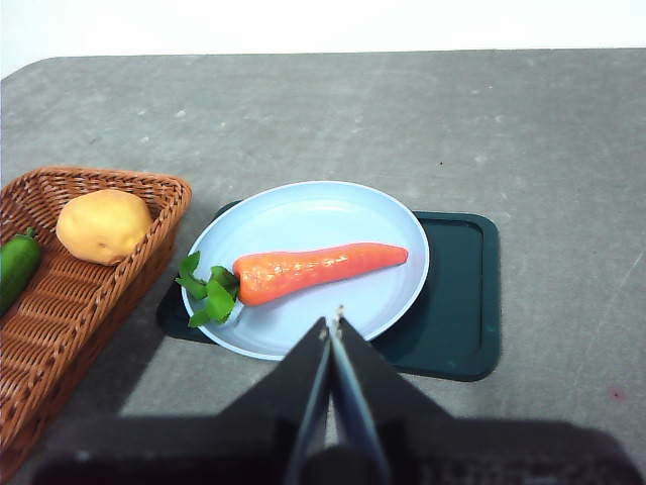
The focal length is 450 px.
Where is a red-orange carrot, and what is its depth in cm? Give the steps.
Location: (318, 269)
Endpoints: (240, 282), (406, 249)
Size in the image = sqrt((406 - 240)**2 + (282 - 249)**2) = 169 px
True size ~ 13.4 cm
Depth = focal length * true size / size in the image = 450 * 13.4 / 169 = 35.7 cm
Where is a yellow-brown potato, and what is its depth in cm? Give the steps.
Location: (104, 225)
Endpoints: (94, 263), (113, 189)
Size in the image = sqrt((113 - 94)**2 + (263 - 189)**2) = 76 px
True size ~ 6.5 cm
Depth = focal length * true size / size in the image = 450 * 6.5 / 76 = 38.5 cm
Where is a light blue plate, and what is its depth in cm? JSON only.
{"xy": [304, 216], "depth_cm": 42.4}
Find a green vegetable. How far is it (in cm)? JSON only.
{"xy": [15, 265], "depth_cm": 39.4}
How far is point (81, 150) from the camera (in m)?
0.61
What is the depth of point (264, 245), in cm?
41.1
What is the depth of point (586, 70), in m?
0.59
